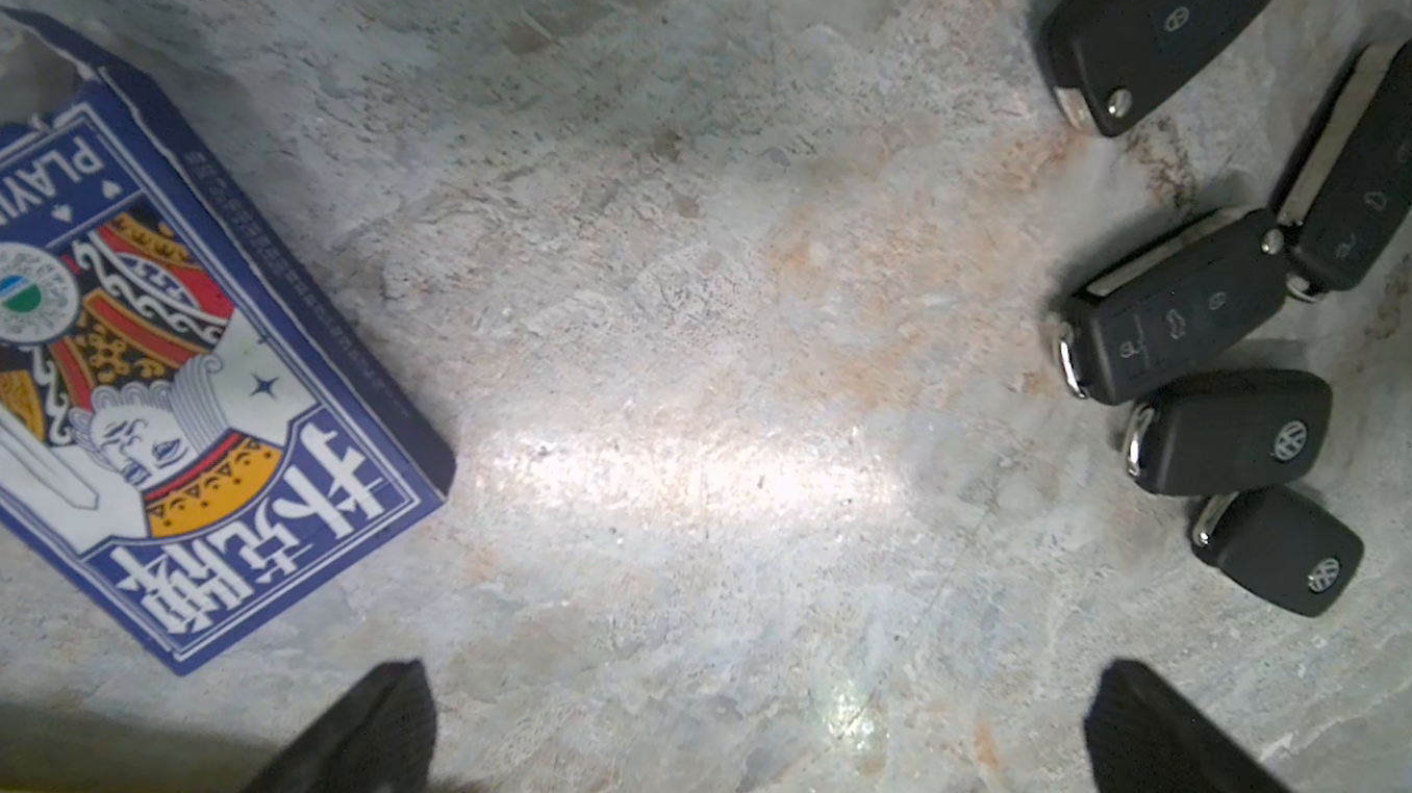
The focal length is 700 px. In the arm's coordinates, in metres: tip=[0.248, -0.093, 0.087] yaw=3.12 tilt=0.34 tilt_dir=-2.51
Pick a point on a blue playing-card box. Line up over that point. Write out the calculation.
Blue playing-card box: at (92, 362)
Where the gripper would land: (665, 430)
Gap right in the picture: about -0.097 m
Gap up in the picture: about 0.033 m
Picture right, in the arm's axes = (cos(yaw), sin(yaw)) = (cos(3.12), sin(3.12)) = (-1.000, 0.022)
Picture up, in the arm's axes = (-sin(yaw), cos(yaw)) = (-0.022, -1.000)
Move = gap right * picture right + gap up * picture up = -0.097 * (-1.000, 0.022) + 0.033 * (-0.022, -1.000) = (0.096, -0.035) m
New position = tip + move = (0.248, -0.093) + (0.096, -0.035) = (0.344, -0.128) m
Distance to move = sqrt(0.096^2 + (-0.035)^2) = 0.102 m
Already lined up (within 0.02 m)? 0.102 >= 0.02, so no
